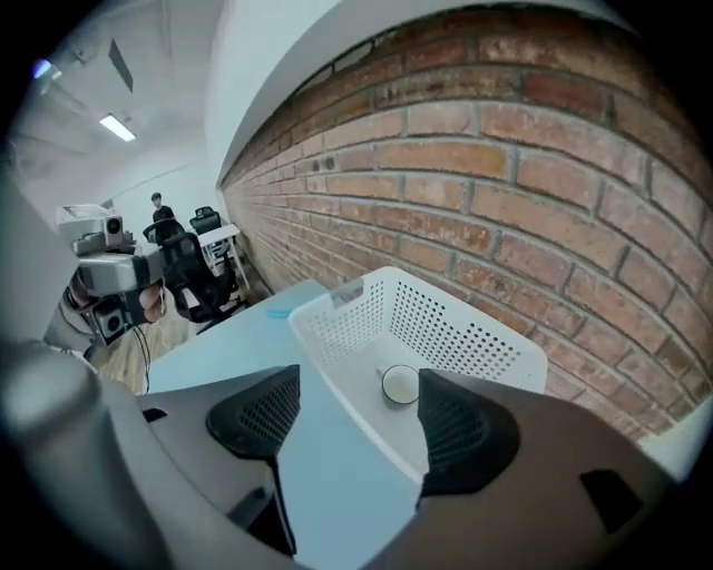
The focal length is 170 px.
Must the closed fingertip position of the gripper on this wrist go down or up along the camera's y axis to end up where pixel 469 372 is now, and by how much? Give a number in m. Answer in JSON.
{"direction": "down", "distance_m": 0.127}

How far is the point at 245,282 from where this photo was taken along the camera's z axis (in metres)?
1.977

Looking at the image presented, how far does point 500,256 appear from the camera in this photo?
0.208m

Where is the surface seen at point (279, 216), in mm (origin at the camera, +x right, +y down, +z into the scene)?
(-401, -365, 778)

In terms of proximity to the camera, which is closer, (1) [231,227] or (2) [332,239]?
(2) [332,239]

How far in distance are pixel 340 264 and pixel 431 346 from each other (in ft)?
1.196

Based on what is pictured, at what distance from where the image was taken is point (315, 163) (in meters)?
0.414

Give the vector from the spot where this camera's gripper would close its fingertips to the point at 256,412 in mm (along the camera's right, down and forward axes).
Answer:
(-34, -2, -53)

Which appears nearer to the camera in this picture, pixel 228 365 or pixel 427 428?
pixel 427 428

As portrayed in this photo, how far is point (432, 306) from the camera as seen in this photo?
32.4 centimetres

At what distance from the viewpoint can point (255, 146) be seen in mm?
663

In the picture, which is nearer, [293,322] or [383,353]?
[293,322]

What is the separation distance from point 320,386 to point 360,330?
169 mm

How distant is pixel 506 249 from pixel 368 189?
0.948 ft

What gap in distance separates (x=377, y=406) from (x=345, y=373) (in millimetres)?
107

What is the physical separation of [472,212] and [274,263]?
129.8cm

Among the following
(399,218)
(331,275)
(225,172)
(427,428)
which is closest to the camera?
(427,428)

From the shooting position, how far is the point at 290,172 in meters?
0.532

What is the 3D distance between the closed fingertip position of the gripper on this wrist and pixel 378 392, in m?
0.313

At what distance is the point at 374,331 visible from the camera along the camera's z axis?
447 millimetres

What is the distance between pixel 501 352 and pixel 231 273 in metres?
1.772

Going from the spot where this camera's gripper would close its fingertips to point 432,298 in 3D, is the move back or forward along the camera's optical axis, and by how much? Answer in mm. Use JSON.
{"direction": "forward", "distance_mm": 212}

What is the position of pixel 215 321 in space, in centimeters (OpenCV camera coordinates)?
(-120.5, 28.6, 116.4)

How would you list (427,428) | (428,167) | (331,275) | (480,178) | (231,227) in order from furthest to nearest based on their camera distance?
(231,227) > (331,275) > (428,167) > (480,178) > (427,428)

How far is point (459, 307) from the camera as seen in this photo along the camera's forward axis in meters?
0.278

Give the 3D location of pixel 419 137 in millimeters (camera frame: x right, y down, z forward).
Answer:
(101, -245, 210)

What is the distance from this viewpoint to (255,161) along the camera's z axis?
74.1 centimetres
